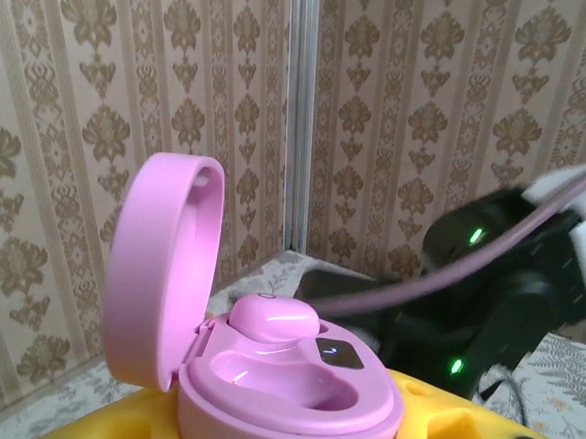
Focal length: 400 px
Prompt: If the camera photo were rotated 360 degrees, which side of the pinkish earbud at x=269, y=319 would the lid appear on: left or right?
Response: Left

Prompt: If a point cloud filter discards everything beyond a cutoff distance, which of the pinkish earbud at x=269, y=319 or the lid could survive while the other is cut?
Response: The lid

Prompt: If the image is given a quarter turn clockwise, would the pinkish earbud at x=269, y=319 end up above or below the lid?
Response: Below

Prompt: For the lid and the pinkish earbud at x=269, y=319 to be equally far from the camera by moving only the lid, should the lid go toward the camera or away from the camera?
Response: Away from the camera

